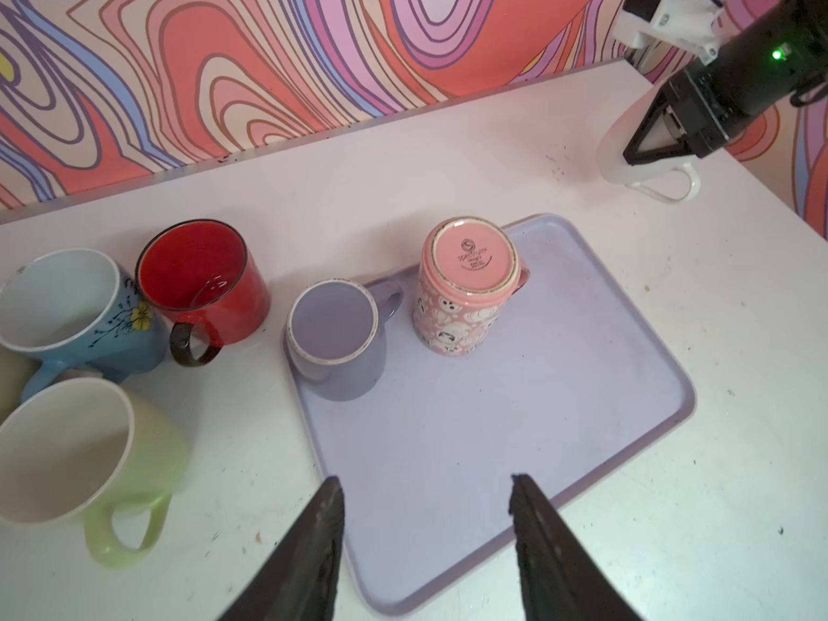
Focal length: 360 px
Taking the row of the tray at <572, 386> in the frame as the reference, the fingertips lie below it.
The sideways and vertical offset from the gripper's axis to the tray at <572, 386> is 0.157 m right and 0.164 m down.
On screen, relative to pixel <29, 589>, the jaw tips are higher.
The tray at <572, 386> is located 0.328 m from the end effector's fingertips.
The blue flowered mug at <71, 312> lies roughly 0.359 m from the fingertips.
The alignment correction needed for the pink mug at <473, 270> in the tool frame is 0.041 m right and 0.029 m down.
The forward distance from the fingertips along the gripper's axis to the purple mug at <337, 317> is 0.199 m.
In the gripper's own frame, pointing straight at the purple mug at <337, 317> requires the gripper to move down.
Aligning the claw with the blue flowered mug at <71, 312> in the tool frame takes 0.293 m left and 0.057 m down.
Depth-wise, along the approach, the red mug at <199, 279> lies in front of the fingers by 0.279 m.
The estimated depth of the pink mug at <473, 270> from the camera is 0.300 m.
